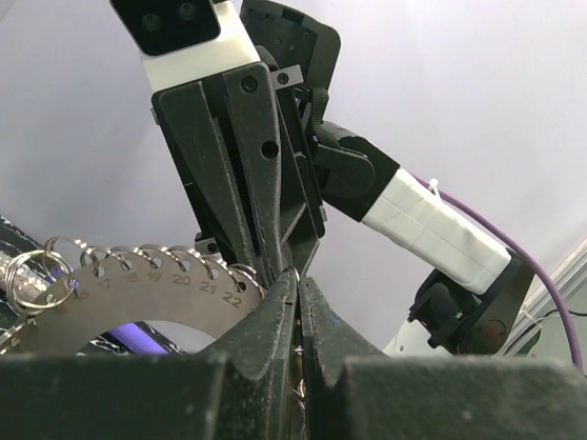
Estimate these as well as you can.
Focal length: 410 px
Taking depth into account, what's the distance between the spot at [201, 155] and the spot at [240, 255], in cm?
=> 5.2 cm.
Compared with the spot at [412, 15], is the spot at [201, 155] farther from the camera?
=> No.
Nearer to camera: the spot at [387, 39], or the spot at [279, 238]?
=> The spot at [279, 238].
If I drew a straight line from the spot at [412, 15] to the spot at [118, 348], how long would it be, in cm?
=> 69.9 cm.
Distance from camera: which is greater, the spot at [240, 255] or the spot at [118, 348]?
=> The spot at [118, 348].
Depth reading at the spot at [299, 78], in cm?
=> 22.0 cm.
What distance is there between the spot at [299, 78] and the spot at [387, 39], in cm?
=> 52.7 cm.
